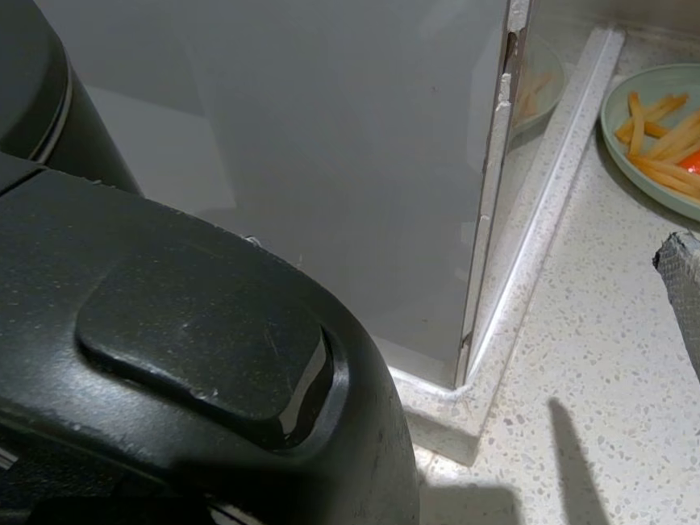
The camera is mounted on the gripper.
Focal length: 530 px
Which is closer to the camera if you compare the surface at column 549, row 443 and the wall panel at column 351, row 185? the wall panel at column 351, row 185
From the camera, how far is the surface at column 537, row 412? Spell it out. eleven inches
The surface at column 477, row 440 is how far from the camera? Spell it out. ten inches
